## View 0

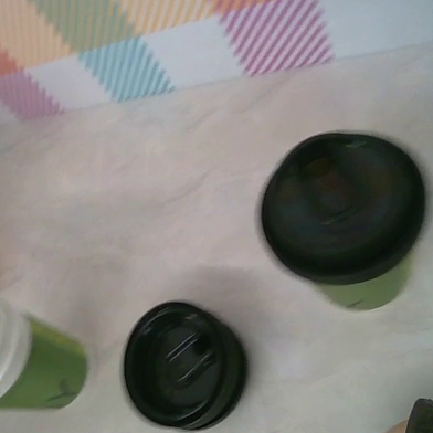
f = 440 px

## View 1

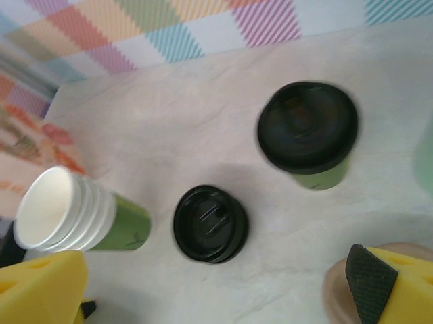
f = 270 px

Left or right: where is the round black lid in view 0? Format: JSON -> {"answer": "right"}
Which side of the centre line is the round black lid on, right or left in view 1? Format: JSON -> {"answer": "right"}
